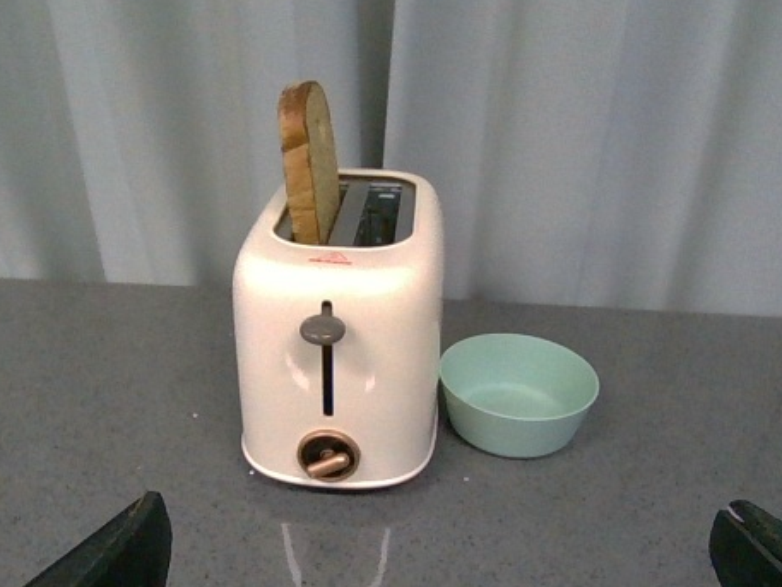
Q1. Should the TCP slide left or right to align with the toaster?
A1. left

Q2. fingertips to the bread slice, forward component along the gripper's pointing direction only? I need it in millimeters.
A2. ~362 mm

Q3. Sideways distance, fingertips to the bread slice? I need it in millimeters.
A3. left by 49 mm

